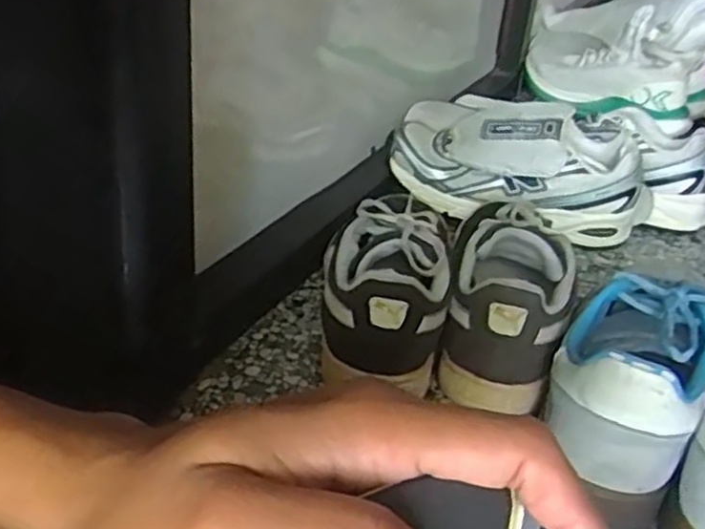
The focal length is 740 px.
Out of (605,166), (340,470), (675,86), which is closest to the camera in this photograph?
(340,470)

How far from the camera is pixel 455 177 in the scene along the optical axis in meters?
0.71

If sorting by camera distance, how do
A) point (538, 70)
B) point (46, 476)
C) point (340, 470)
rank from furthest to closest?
point (538, 70)
point (46, 476)
point (340, 470)

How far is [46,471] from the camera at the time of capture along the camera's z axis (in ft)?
0.69

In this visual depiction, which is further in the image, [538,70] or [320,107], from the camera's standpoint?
[538,70]

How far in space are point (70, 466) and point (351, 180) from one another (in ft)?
1.77

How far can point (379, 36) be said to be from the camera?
122.4 cm

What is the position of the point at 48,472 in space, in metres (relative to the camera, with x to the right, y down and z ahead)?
(-0.087, 0.059, 0.208)

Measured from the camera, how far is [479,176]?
0.71 metres

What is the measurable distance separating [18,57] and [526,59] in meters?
0.95

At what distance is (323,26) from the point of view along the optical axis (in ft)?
3.94

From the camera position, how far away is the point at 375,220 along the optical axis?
1.809ft

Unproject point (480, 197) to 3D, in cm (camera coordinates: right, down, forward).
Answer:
(12.1, -6.4, 71.0)

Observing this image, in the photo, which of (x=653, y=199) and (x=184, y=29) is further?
(x=653, y=199)

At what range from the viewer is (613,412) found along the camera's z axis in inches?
14.99

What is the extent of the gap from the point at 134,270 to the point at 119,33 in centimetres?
12.1

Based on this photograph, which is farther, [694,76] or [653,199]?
[694,76]

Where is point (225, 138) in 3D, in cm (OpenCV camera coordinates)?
(-13.8, -13.7, 80.9)

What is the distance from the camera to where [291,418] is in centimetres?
18.4

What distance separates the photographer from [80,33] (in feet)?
1.08

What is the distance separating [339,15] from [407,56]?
5.00 inches

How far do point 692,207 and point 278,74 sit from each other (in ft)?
1.48

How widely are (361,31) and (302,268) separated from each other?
2.378ft
